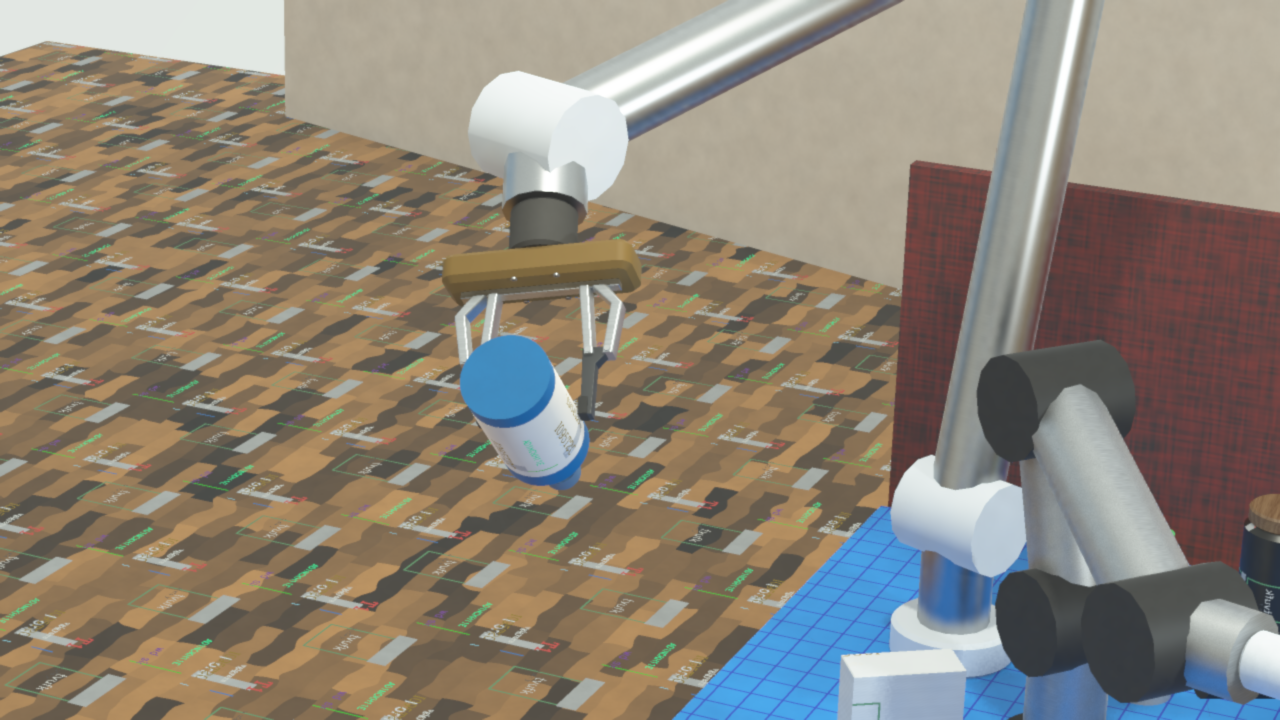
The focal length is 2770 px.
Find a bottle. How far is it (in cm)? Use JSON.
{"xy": [525, 411], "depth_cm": 201.5}
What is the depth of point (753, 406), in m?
5.485
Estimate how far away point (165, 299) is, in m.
5.995
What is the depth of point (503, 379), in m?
2.031
